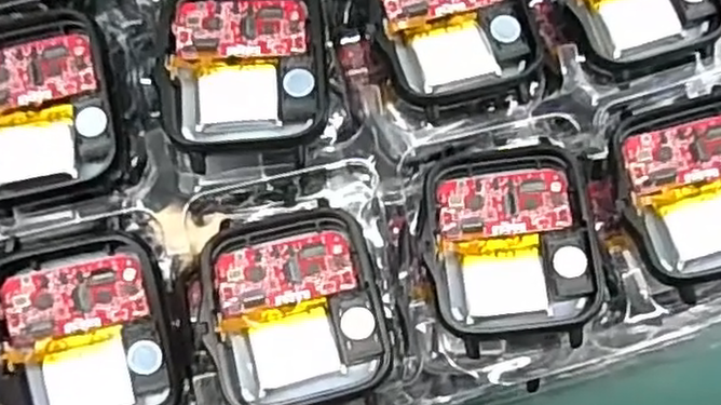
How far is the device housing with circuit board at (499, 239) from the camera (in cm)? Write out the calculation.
Endpoints: (475, 155), (475, 356)
Physical span: about 4.5 cm
Apparent span = 356 - 155 = 201 px
Focal length: about 740 px
Depth = focal length * physical span / apparent span = 740 * 4.5 / 201 = 16.6 cm
